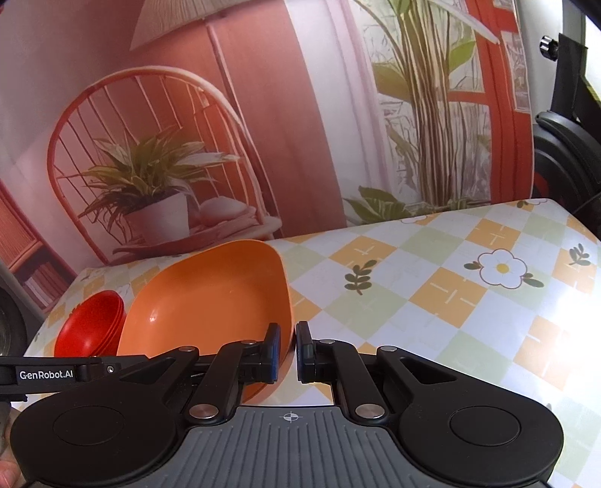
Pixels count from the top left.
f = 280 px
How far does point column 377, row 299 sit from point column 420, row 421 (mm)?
209 mm

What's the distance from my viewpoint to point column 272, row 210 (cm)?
49.4 cm

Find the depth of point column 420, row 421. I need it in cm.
4.8 cm

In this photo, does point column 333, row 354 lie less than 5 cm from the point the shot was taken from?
No

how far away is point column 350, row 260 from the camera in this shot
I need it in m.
0.308 m

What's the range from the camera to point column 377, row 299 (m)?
0.252 m

